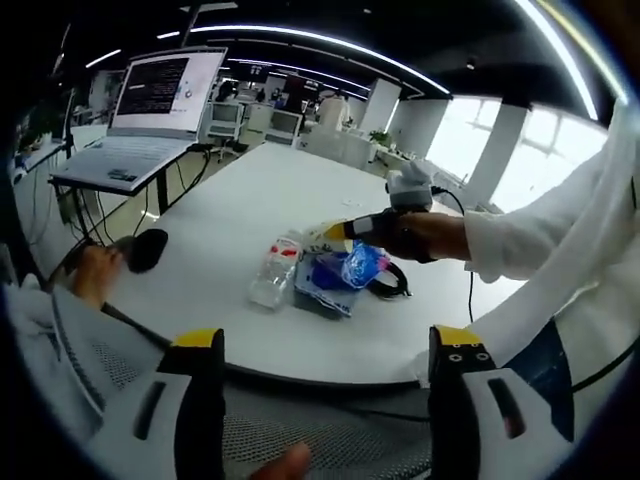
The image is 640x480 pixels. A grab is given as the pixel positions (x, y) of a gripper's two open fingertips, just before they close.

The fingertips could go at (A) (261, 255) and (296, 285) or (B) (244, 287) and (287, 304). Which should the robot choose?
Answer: A

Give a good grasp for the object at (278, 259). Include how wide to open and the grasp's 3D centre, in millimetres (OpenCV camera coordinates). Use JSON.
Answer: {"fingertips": [[257, 263], [297, 279]], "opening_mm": 72, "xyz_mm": [-81, 55, 334]}

